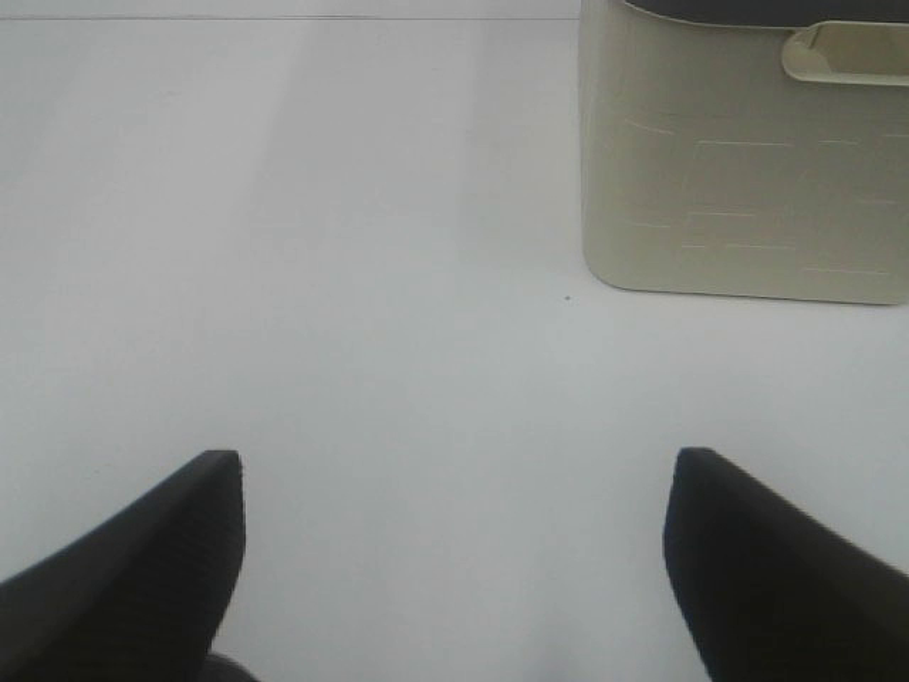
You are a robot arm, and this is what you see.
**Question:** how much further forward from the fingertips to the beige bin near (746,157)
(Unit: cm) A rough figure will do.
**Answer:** Something like 26 centimeters.

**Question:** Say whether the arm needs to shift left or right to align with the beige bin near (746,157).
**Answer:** Right for the beige bin near (746,157).

